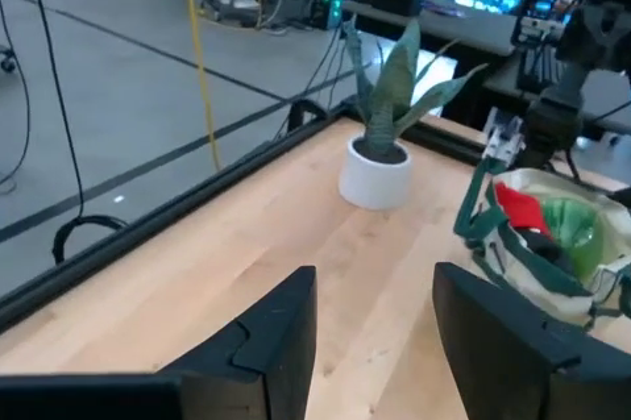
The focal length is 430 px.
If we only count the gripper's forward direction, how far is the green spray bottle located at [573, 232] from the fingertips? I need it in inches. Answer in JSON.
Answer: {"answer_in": 12.3}
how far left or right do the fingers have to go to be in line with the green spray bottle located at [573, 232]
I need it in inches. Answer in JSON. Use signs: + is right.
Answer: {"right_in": 9.5}
